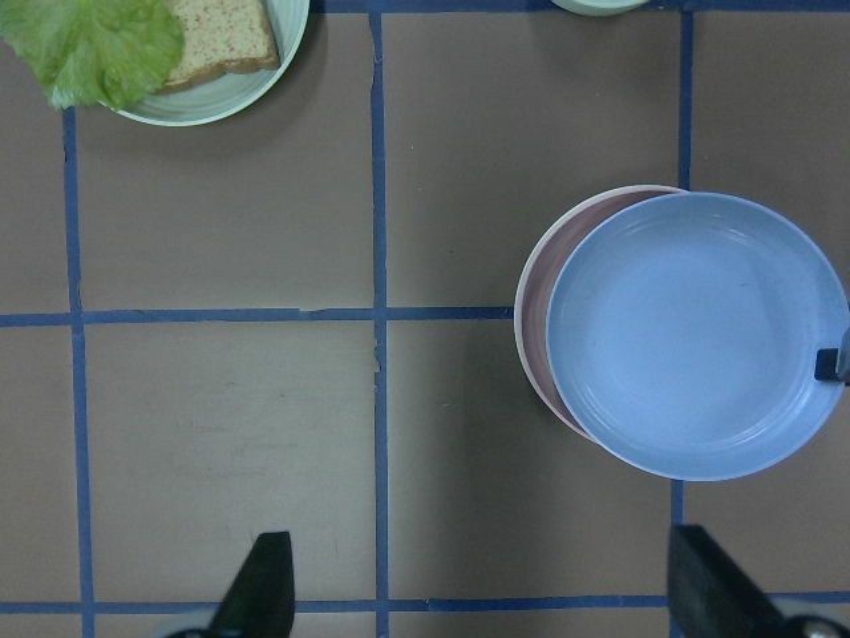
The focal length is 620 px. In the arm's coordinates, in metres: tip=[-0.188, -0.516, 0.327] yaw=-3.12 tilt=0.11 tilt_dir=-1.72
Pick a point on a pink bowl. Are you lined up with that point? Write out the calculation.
Pink bowl: at (582, 218)
Going straight down, the gripper lands at: (440, 388)
Error right in the image ≈ 0.109 m
Error up in the image ≈ 0.130 m
Image right, in the arm's axes = (cos(yaw), sin(yaw)) = (cos(-3.12), sin(-3.12)) = (-1.000, -0.022)
Image up, in the arm's axes = (-sin(yaw), cos(yaw)) = (0.022, -1.000)
Move = error right × image right + error up × image up = 0.109 × (-1.000, -0.022) + 0.130 × (0.022, -1.000) = (-0.106, -0.132) m
Target = tip + move = (-0.188, -0.516) + (-0.106, -0.132) = (-0.294, -0.648) m
Length of the move = √((-0.106)² + (-0.132)²) = 0.169 m
Lined up (within 0.02 m)? 0.169 ≥ 0.02, so no
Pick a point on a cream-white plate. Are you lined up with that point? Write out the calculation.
Cream-white plate: at (219, 99)
Going straight down, the gripper lands at: (440, 388)
Error right in the image ≈ -0.166 m
Error up in the image ≈ 0.229 m
Image right, in the arm's axes = (cos(yaw), sin(yaw)) = (cos(-3.12), sin(-3.12)) = (-1.000, -0.022)
Image up, in the arm's axes = (-sin(yaw), cos(yaw)) = (0.022, -1.000)
Move = error right × image right + error up × image up = -0.166 × (-1.000, -0.022) + 0.229 × (0.022, -1.000) = (0.171, -0.225) m
Target = tip + move = (-0.188, -0.516) + (0.171, -0.225) = (-0.017, -0.741) m
Length of the move = √(0.171² + (-0.225)²) = 0.283 m
Lined up (within 0.02 m)? 0.283 ≥ 0.02, so no
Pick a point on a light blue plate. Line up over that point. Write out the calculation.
Light blue plate: at (695, 309)
Going straight down, the gripper lands at: (440, 388)
Error right in the image ≈ 0.185 m
Error up in the image ≈ 0.061 m
Image right, in the arm's axes = (cos(yaw), sin(yaw)) = (cos(-3.12), sin(-3.12)) = (-1.000, -0.022)
Image up, in the arm's axes = (-sin(yaw), cos(yaw)) = (0.022, -1.000)
Move = error right × image right + error up × image up = 0.185 × (-1.000, -0.022) + 0.061 × (0.022, -1.000) = (-0.184, -0.065) m
Target = tip + move = (-0.188, -0.516) + (-0.184, -0.065) = (-0.372, -0.581) m
Length of the move = √((-0.184)² + (-0.065)²) = 0.195 m
Lined up before moving (within 0.02 m)? 0.195 ≥ 0.02, so no
